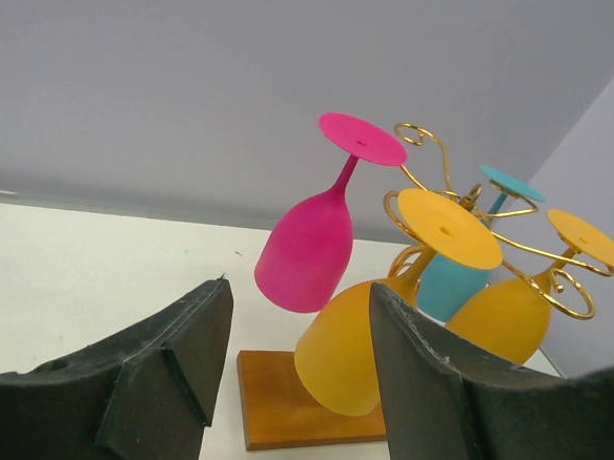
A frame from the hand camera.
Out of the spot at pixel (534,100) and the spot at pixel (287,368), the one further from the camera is the spot at pixel (534,100).
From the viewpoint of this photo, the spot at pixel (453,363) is 0.074 metres away.
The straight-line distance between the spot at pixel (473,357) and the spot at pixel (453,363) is 0.006 metres.
